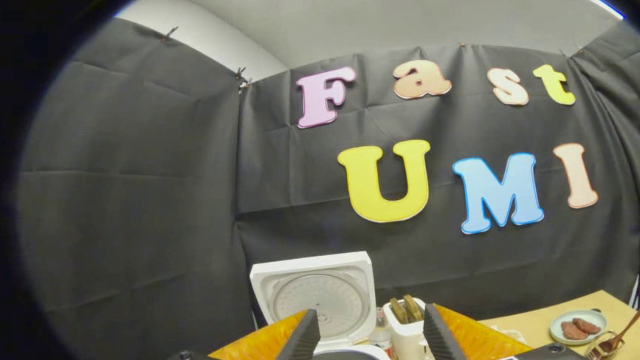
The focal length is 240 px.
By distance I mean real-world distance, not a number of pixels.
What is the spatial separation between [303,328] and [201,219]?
92.5 centimetres

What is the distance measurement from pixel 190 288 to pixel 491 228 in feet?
3.932

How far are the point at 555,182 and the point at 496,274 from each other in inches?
20.16

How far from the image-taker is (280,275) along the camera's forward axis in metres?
0.436

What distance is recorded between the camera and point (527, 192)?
652 millimetres

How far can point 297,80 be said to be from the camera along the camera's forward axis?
3.846ft

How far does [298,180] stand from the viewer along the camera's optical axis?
1019 mm

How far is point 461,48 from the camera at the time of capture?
855 mm

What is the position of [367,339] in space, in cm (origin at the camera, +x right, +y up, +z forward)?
(11.2, -51.1, 51.1)

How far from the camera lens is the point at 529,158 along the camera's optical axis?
26.27 inches

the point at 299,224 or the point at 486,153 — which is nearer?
the point at 486,153

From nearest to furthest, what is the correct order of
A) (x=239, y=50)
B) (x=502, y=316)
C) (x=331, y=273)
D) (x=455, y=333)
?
(x=455, y=333) < (x=331, y=273) < (x=502, y=316) < (x=239, y=50)

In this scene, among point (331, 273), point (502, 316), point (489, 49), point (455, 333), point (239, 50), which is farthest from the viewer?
point (239, 50)

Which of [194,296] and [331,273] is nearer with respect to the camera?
[331,273]

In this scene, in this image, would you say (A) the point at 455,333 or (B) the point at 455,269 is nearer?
(A) the point at 455,333

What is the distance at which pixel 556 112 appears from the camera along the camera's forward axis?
62.1cm

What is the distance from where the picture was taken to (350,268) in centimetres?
44.0

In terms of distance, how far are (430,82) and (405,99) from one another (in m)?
0.162

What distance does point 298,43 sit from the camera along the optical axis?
8.125 ft

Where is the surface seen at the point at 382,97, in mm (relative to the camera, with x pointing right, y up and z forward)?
(262, 427, 973)

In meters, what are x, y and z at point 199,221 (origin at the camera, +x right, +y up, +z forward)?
(-0.513, -0.177, 0.884)

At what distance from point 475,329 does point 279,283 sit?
424 mm

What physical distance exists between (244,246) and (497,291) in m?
1.156
